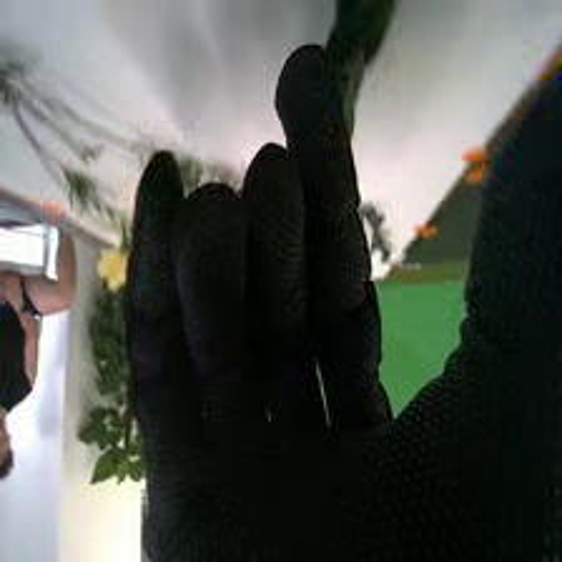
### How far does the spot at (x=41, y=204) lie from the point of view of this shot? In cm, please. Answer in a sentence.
The spot at (x=41, y=204) has a depth from the camera of 20.0 centimetres.

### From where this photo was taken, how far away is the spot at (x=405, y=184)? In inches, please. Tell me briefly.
The spot at (x=405, y=184) sits 8.0 inches from the camera.

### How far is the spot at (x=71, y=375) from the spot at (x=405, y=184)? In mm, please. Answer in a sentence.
From the spot at (x=71, y=375) to the spot at (x=405, y=184) it is 2857 millimetres.

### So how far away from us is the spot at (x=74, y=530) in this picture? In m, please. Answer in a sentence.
The distance from the camera to the spot at (x=74, y=530) is 2.205 metres.

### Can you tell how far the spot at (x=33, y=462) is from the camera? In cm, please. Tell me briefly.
The spot at (x=33, y=462) is at a depth of 219.9 centimetres.

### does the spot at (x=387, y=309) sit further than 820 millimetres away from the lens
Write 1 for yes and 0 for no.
0

